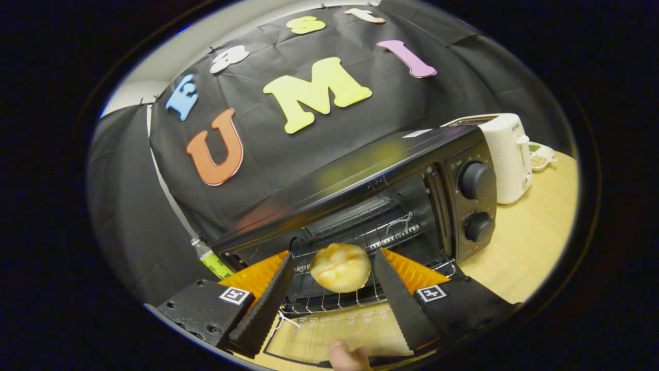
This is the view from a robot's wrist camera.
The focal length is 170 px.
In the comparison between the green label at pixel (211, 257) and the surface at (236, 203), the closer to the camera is the green label at pixel (211, 257).
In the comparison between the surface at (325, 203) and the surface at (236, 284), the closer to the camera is the surface at (236, 284).
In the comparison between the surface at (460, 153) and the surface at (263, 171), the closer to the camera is the surface at (460, 153).
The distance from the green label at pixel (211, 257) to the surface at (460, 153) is 53.4 cm.
